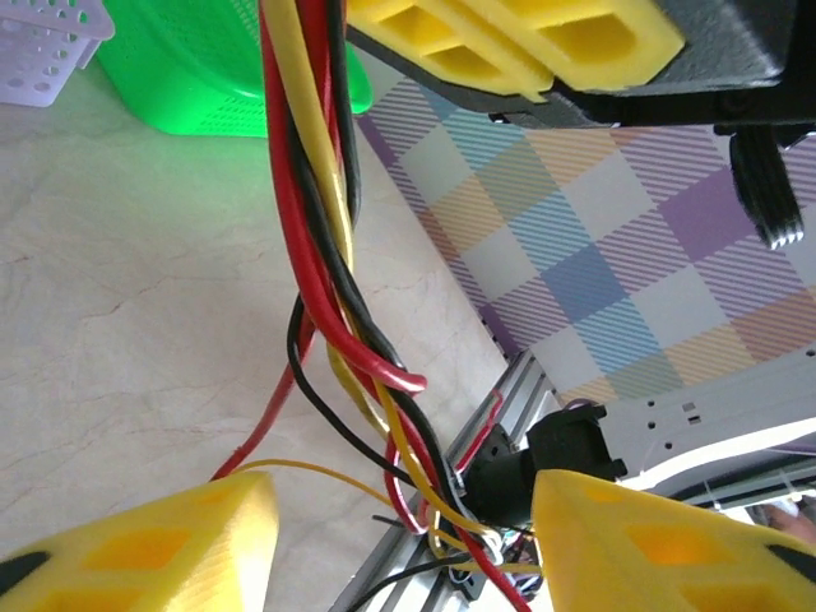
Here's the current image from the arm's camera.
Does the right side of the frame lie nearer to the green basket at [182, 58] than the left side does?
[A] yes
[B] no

B

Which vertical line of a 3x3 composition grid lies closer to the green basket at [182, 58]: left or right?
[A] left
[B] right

A

